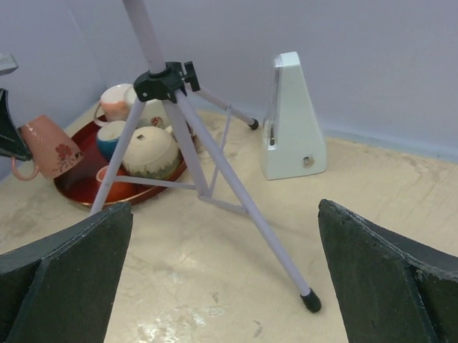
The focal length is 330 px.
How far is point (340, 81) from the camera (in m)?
0.56
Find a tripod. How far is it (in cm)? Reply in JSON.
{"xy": [161, 84], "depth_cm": 35.0}
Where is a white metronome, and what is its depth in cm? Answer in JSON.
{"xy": [293, 143], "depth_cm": 51.2}
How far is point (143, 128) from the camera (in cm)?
58.2
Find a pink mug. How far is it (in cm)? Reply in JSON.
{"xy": [57, 154], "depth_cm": 57.6}
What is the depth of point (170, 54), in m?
0.73
